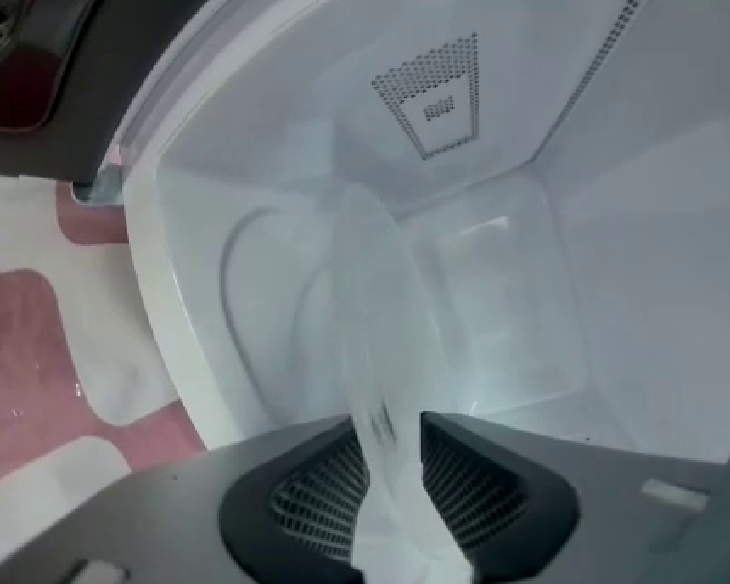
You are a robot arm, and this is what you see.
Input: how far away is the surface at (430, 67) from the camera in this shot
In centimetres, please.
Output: Close to 9.7 cm.
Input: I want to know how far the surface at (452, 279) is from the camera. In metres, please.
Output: It's 0.288 m away.
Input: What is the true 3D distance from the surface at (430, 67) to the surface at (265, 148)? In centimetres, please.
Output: ~8.7 cm
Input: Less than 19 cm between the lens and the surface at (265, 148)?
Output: Yep
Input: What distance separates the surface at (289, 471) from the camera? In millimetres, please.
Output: It's roughly 64 mm from the lens.
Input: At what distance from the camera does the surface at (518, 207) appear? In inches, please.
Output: I'd say 9.3 in.
